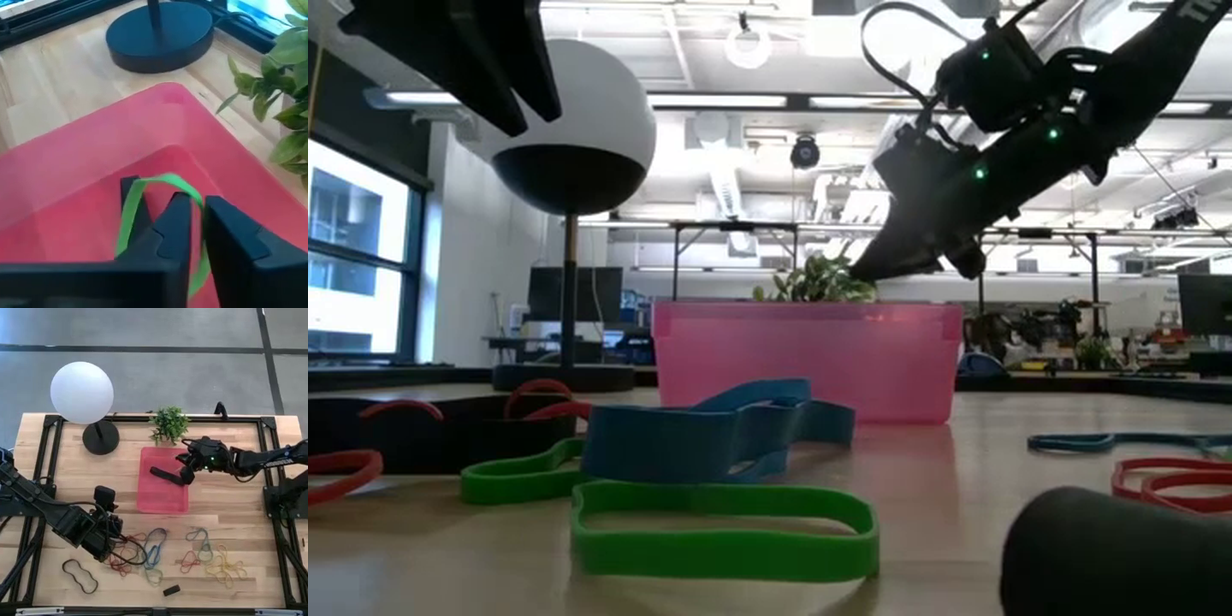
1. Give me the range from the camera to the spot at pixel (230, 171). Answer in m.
0.208 metres
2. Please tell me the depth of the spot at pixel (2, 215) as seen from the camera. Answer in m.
0.249 metres
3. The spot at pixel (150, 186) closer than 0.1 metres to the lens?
No
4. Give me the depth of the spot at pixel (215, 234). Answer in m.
0.084 metres
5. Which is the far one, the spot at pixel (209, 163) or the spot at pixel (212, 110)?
The spot at pixel (212, 110)
